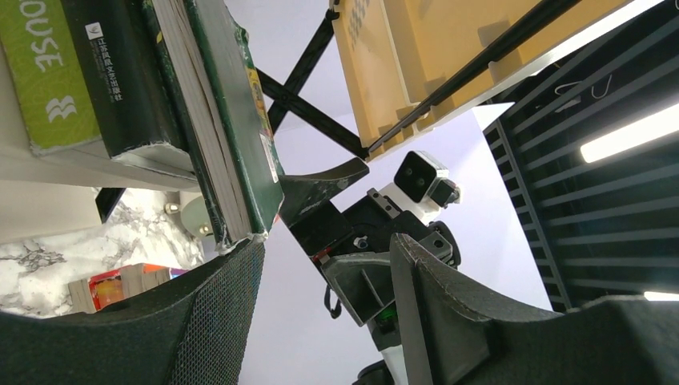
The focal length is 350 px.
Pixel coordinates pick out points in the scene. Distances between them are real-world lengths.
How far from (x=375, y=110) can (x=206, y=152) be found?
0.348m

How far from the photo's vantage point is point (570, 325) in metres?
0.040

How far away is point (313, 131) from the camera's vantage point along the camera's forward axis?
1131 millimetres

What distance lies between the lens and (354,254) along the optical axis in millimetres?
242

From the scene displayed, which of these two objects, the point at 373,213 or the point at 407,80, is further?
the point at 373,213

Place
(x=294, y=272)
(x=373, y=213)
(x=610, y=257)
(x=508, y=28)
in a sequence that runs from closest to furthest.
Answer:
(x=508, y=28) < (x=373, y=213) < (x=294, y=272) < (x=610, y=257)

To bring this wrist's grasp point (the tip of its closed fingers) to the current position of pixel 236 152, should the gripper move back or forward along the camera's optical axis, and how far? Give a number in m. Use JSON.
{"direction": "back", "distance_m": 0.037}

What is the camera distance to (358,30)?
44.0cm

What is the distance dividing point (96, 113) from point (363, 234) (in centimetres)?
27.1

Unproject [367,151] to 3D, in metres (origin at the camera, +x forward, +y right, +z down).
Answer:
(0.517, 0.036, -0.067)

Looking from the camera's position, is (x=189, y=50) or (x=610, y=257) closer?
(x=189, y=50)

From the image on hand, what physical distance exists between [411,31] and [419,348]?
10.16 inches

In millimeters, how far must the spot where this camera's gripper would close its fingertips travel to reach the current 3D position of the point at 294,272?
914

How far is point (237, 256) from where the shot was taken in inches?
4.44

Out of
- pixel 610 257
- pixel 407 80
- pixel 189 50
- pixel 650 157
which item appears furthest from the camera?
pixel 610 257

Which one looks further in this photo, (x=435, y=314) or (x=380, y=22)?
(x=380, y=22)

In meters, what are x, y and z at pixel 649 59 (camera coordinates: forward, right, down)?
(1.731, 1.546, -0.690)

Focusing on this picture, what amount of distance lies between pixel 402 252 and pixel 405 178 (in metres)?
0.244

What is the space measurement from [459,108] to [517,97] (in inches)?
113.52

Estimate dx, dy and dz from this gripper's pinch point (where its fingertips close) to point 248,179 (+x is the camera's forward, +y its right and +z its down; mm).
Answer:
(-34, -24, -24)

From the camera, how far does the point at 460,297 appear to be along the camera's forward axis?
0.079 m

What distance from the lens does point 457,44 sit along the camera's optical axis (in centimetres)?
22.2

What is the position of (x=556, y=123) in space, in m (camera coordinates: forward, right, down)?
(2.375, 1.473, -0.510)

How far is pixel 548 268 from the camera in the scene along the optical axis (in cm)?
272.5

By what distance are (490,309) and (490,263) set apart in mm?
1069

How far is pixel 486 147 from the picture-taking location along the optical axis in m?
1.124

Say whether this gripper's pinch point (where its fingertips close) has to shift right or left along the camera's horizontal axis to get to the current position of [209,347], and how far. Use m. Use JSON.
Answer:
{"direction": "left", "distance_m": 0.026}
